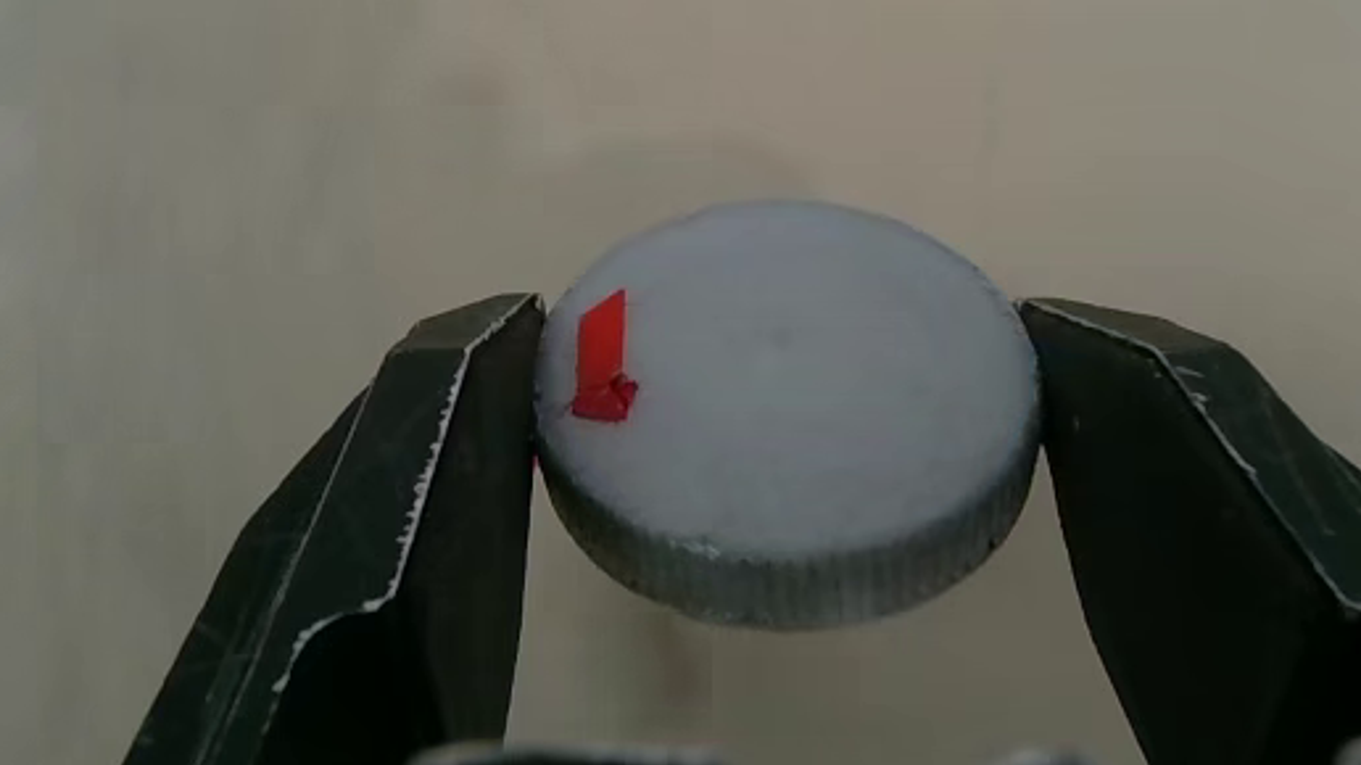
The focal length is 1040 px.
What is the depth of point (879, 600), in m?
0.076
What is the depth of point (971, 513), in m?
0.078
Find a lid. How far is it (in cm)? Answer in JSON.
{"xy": [789, 404], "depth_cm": 8.4}
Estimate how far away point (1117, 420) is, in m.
0.079
